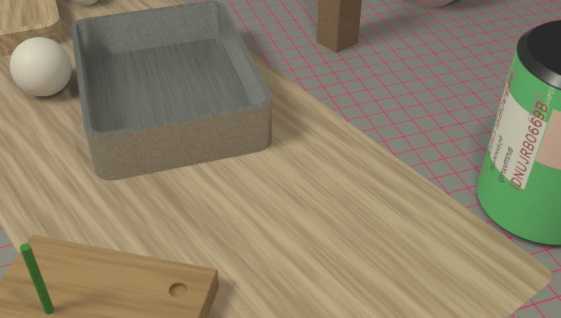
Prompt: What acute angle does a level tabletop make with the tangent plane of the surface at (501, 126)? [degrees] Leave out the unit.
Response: 90

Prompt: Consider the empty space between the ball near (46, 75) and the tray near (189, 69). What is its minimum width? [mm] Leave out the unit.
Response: 4

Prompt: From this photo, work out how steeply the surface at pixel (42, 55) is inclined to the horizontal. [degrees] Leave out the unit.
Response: 39

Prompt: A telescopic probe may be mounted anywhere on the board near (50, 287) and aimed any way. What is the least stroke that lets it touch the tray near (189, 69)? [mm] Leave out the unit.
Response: 65

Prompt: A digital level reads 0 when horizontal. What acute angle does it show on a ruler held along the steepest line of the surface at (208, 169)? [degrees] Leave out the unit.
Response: 0

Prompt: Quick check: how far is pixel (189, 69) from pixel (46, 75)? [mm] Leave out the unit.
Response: 106

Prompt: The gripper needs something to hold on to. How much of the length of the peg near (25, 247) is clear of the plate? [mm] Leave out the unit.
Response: 48

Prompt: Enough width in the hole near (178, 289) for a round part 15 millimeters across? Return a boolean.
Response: False

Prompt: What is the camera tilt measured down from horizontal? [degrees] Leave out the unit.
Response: 41

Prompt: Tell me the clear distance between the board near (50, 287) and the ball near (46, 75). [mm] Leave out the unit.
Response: 142

